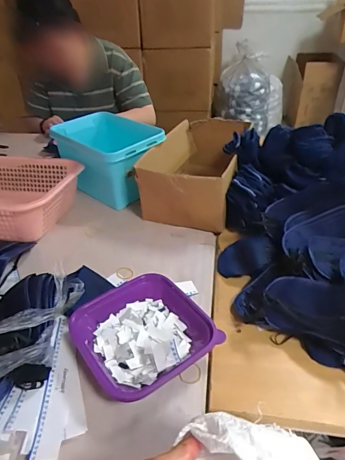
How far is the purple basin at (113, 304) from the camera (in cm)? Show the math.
Opposite edges: (87, 368), (192, 300)
True size ≈ 19.0 cm
Size in pixels = √((192 − 87)² + (368 − 300)²) = 125 px
Focal length ≈ 360 px
Depth = focal length × true size ÷ size in pixels = 360 × 19.0 ÷ 125 = 54.7 cm
